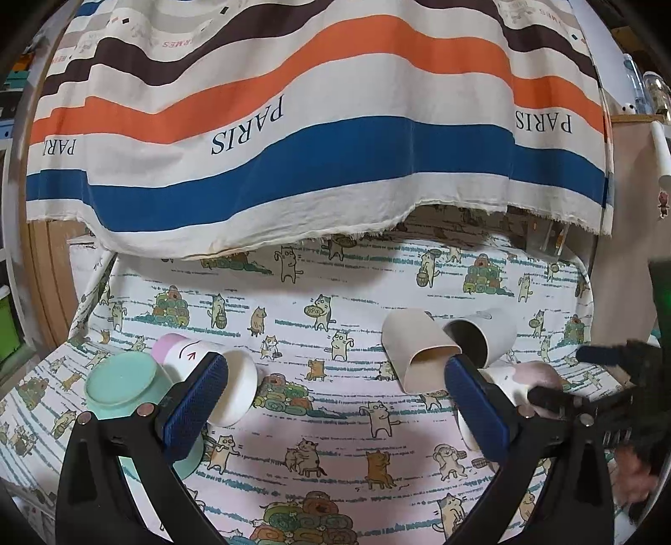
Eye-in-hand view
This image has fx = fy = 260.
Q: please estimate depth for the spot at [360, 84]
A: 197 mm.
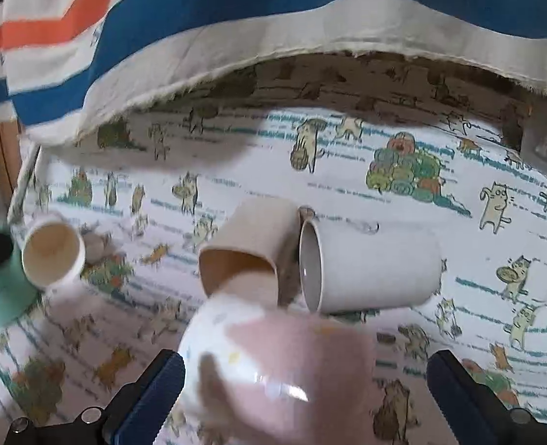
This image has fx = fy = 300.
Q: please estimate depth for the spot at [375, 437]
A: 150 mm.
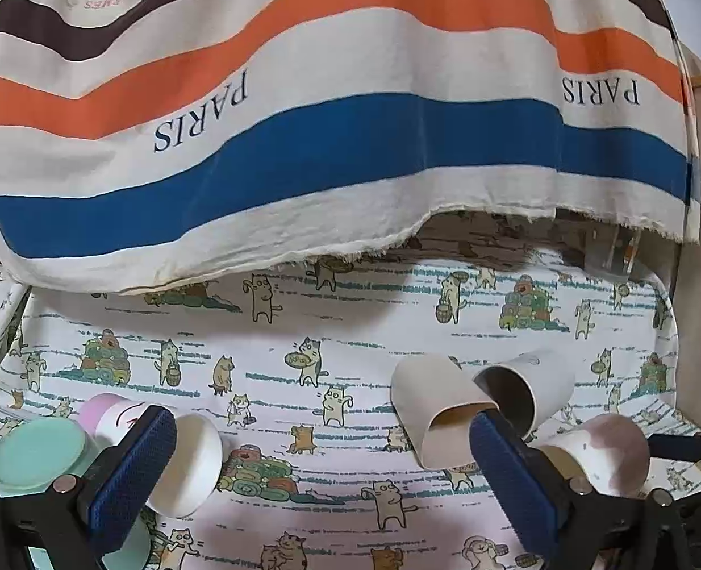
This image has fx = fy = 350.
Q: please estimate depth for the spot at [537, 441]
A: 296 mm.
